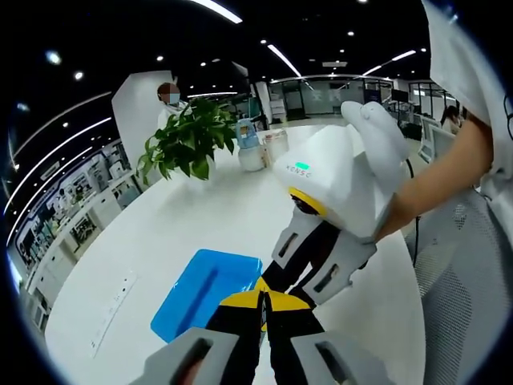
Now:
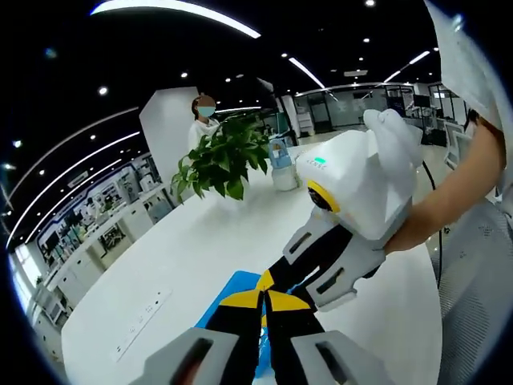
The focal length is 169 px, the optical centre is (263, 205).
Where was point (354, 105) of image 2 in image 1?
[330, 95]
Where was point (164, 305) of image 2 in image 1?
[131, 292]
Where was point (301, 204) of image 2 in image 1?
[268, 183]
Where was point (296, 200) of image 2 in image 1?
[263, 180]
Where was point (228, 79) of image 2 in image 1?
[203, 64]
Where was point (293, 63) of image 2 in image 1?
[272, 50]
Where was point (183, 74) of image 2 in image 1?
[159, 58]
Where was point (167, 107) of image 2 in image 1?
[140, 92]
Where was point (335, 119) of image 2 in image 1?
[309, 107]
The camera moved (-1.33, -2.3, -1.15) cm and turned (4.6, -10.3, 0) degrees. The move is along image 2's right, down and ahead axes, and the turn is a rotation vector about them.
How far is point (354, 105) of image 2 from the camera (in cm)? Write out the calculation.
Match in image 1: (330, 95)
Lens distortion: too large to triangulate
Estimated depth ≈ 417.9 cm
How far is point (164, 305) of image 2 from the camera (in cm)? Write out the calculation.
Match in image 1: (131, 292)
Lens distortion: too large to triangulate
Estimated depth ≈ 31.9 cm
